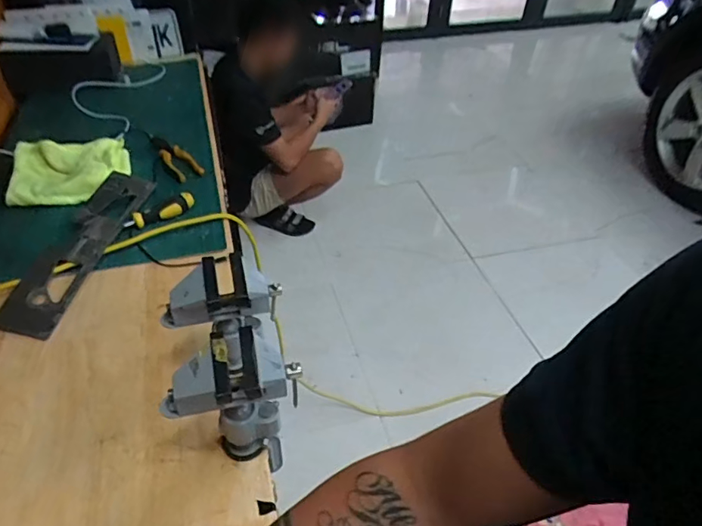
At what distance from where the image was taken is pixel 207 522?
51.4cm

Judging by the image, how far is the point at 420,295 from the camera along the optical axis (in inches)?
75.15

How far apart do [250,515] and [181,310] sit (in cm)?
23.0

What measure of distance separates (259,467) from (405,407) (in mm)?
1166

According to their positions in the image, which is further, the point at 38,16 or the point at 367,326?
the point at 367,326

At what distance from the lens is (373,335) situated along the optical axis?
1779 millimetres

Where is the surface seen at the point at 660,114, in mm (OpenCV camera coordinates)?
(1462, -705, 2498)

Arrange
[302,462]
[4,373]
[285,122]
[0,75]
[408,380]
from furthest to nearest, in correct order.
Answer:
[285,122]
[408,380]
[302,462]
[0,75]
[4,373]

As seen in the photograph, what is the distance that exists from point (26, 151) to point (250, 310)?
0.688 metres

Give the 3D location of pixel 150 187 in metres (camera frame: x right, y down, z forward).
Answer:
(-0.390, -0.148, 0.954)

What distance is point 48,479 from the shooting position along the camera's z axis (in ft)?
1.747

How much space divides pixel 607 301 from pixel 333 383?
3.963 feet

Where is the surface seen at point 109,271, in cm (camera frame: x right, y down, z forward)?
(-38.5, 1.4, 77.3)

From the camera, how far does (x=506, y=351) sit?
1.780m

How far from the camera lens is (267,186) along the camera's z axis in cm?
206.9

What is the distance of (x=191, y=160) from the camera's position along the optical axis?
3.337ft

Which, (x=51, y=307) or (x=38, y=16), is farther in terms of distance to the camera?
(x=38, y=16)

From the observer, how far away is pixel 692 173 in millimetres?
2391

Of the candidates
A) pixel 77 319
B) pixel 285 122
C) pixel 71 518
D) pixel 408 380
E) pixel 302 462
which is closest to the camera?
pixel 71 518

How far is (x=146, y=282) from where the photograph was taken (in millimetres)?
760

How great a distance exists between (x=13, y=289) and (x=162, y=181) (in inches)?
13.58

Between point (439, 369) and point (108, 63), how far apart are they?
136.6 centimetres

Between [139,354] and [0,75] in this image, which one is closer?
[139,354]
